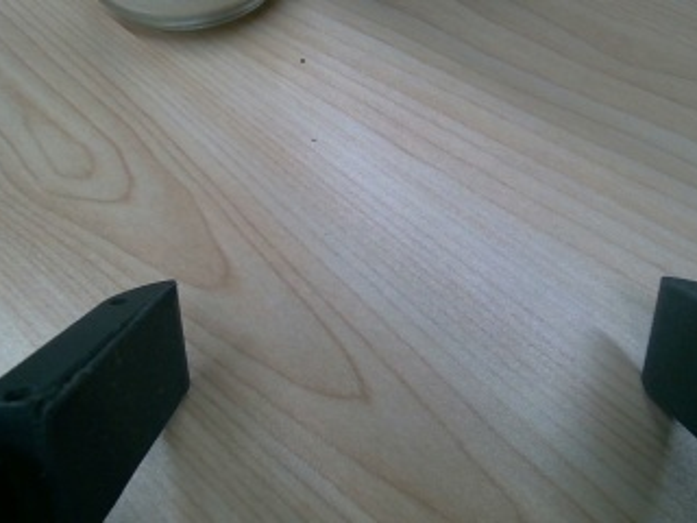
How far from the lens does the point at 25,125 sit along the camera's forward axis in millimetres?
132

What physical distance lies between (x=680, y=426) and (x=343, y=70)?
11.4 cm

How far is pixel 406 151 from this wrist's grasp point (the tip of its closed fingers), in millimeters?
35

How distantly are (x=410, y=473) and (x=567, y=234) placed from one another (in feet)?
0.205

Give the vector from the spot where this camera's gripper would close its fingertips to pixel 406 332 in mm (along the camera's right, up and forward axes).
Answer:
(-2, -8, -14)

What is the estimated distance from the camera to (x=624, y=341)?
0.311 ft

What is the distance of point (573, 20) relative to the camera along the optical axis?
139mm

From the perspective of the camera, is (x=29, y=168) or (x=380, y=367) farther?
(x=29, y=168)

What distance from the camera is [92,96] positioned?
5.35 inches

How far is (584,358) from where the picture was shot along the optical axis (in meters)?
0.094

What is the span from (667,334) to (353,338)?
56mm

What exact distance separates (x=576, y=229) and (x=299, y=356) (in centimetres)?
6.8

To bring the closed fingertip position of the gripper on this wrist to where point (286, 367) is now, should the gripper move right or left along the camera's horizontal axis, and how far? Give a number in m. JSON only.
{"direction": "left", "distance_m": 0.026}

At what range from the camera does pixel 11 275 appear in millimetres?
109

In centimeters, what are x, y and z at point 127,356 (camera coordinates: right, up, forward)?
(-3.1, -1.3, 6.7)

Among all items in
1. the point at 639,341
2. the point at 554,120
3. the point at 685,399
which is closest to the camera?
the point at 685,399

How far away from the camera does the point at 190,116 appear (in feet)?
0.423

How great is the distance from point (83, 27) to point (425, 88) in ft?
0.358

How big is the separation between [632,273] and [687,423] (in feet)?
0.122

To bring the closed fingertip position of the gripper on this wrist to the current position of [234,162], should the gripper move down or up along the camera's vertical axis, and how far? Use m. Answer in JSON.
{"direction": "up", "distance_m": 0.032}

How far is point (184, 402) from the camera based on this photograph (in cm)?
9.3

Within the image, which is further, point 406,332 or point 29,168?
point 29,168

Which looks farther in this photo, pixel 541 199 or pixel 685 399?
pixel 541 199

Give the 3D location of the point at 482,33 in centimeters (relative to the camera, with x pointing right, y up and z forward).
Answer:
(4.0, 6.7, 13.8)

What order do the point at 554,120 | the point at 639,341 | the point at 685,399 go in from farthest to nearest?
the point at 554,120, the point at 639,341, the point at 685,399

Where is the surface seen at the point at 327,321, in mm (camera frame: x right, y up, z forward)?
(-4, -13, 100)

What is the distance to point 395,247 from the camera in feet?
0.351
